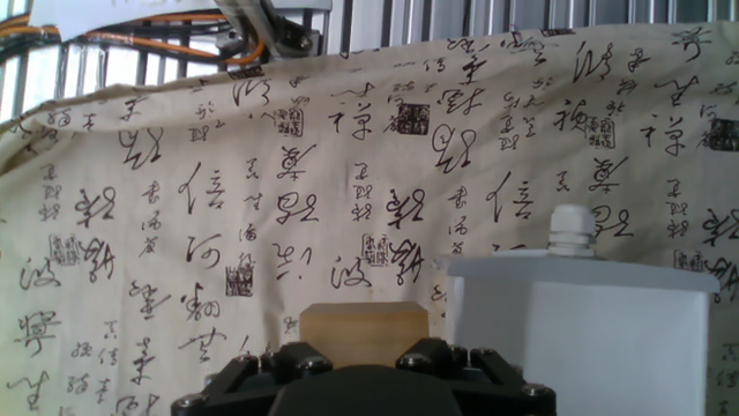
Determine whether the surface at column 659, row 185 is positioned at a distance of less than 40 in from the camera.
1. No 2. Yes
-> 2. Yes
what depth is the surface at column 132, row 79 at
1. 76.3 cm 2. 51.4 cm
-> 2. 51.4 cm
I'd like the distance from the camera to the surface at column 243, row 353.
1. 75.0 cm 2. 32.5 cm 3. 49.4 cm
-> 3. 49.4 cm
